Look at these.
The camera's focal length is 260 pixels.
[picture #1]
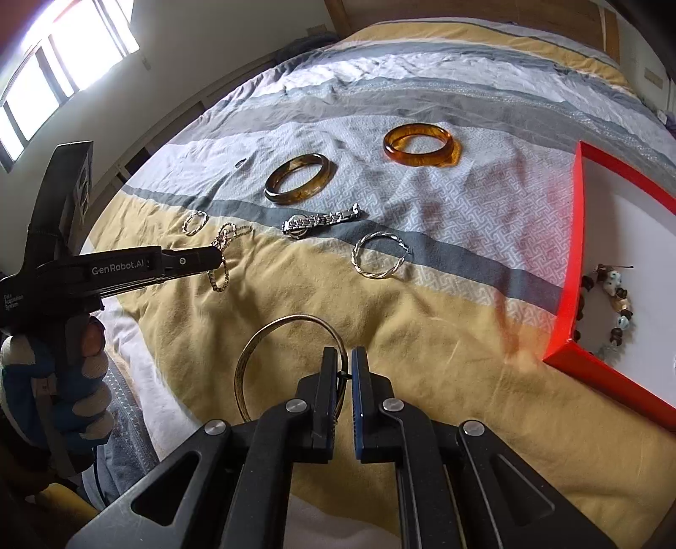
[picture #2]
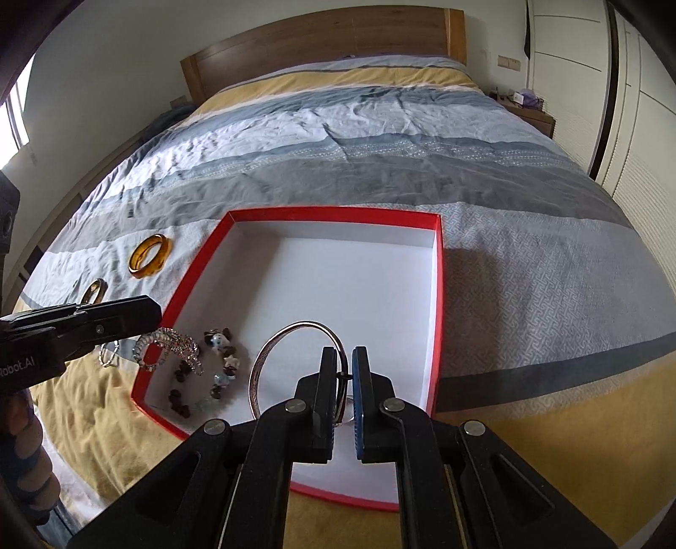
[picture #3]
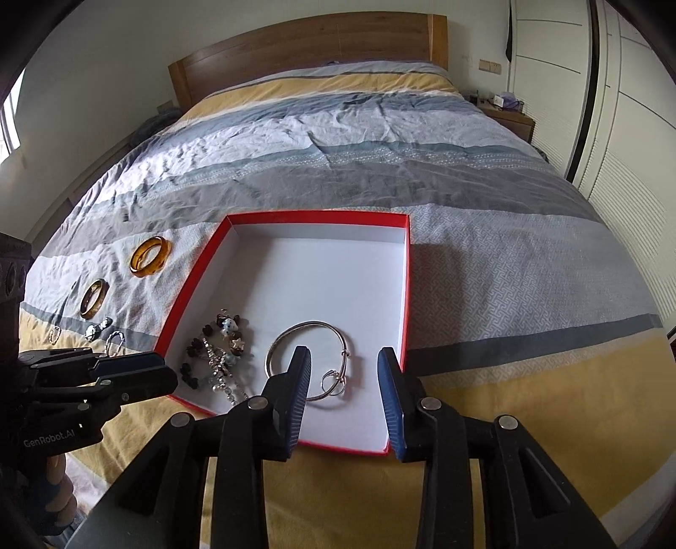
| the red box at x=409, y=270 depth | 202 mm |
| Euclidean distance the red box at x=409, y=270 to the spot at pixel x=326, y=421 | 132 mm |
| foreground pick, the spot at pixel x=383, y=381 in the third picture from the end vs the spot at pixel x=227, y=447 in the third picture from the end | The spot at pixel x=227, y=447 in the third picture from the end |
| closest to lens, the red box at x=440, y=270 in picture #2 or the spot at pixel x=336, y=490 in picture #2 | The spot at pixel x=336, y=490 in picture #2 |
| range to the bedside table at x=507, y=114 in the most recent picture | 1030 mm |
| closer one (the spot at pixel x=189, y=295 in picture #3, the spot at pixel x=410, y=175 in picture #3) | The spot at pixel x=189, y=295 in picture #3 |
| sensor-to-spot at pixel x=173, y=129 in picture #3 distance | 1002 mm |
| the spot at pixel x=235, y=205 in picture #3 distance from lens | 360 mm |
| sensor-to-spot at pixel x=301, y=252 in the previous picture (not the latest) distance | 241 mm |
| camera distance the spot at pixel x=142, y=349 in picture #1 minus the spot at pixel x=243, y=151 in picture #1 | -149 mm |
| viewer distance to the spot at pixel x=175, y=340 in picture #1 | 190 mm |
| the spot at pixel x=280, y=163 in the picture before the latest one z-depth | 394 mm |
